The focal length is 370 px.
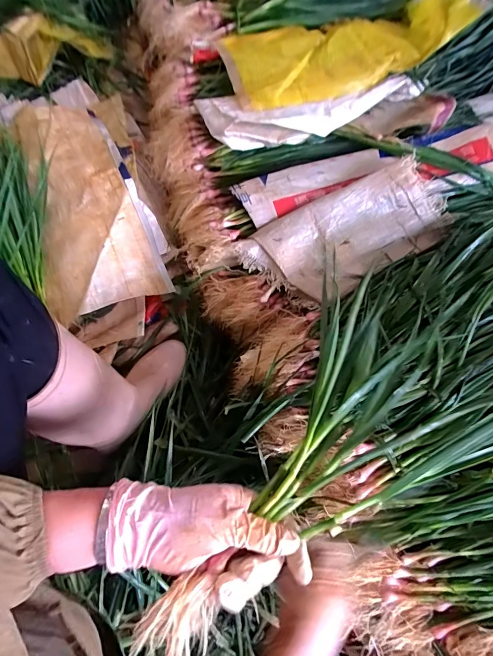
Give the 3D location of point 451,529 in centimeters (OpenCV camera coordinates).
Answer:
(25.5, 25.1, 46.7)

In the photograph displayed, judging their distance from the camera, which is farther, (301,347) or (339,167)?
(339,167)

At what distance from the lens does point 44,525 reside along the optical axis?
0.29 m

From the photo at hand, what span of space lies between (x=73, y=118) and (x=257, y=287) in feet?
2.18

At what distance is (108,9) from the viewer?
43.66 inches

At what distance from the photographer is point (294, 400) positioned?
20.40 inches

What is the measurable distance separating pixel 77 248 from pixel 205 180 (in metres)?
0.30

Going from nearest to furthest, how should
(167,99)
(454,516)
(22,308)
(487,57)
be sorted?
(22,308) < (454,516) < (167,99) < (487,57)

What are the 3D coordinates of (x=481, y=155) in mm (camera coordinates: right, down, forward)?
(431, -318, 675)

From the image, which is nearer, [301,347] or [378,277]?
[301,347]

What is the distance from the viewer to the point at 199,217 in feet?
2.33

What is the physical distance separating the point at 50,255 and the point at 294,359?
22.55 inches

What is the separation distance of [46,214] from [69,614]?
747 mm

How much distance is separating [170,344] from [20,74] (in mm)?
890

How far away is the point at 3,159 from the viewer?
0.80 m

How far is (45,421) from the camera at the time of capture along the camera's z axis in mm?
438

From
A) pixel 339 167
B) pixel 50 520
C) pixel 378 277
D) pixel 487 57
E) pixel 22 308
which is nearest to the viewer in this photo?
pixel 50 520

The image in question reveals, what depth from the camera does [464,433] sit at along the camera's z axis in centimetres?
45.4

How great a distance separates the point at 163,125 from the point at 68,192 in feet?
0.85

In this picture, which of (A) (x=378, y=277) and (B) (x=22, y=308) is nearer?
(B) (x=22, y=308)

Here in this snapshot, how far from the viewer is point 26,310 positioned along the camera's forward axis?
349 millimetres

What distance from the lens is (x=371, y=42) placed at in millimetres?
725

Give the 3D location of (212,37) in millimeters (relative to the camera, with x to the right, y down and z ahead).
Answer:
(-80, -670, 833)
